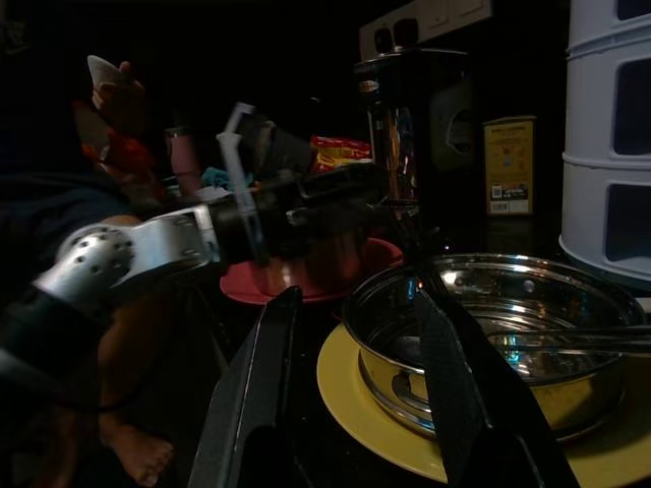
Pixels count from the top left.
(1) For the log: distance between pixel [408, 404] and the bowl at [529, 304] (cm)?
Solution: 13.1
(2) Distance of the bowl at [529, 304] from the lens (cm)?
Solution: 29.3
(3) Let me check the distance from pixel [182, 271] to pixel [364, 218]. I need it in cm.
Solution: 13.9
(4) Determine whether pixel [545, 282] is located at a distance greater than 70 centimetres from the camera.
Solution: No.
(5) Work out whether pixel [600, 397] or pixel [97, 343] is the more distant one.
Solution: pixel [97, 343]
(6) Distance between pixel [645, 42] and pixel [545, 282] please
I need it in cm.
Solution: 20.8
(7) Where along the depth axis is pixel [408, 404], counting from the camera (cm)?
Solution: 22.3
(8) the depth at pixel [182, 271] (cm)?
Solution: 28.8
